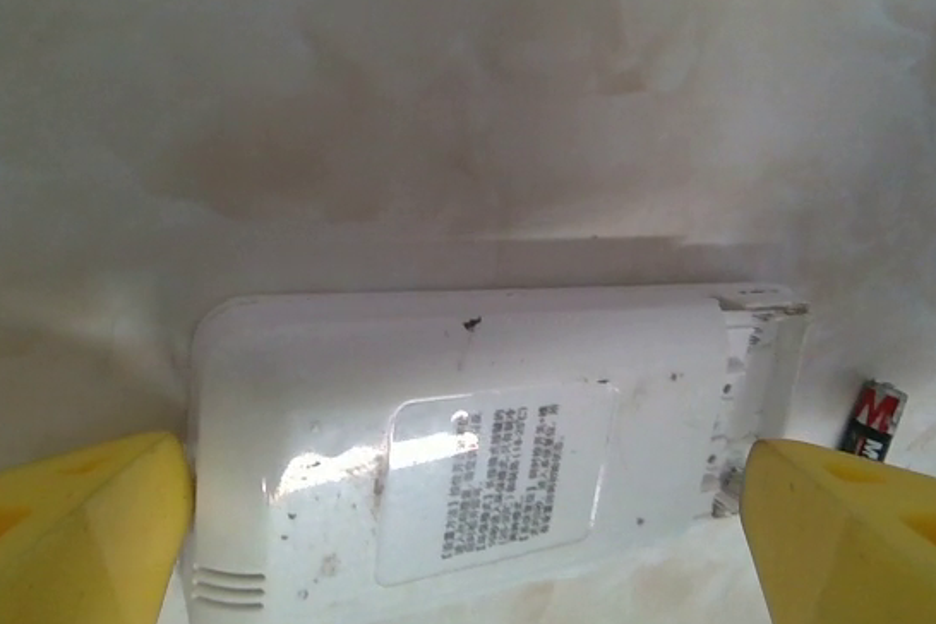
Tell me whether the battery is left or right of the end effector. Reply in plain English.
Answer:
Easy: right.
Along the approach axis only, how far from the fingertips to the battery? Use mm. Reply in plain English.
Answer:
The battery: 73 mm.
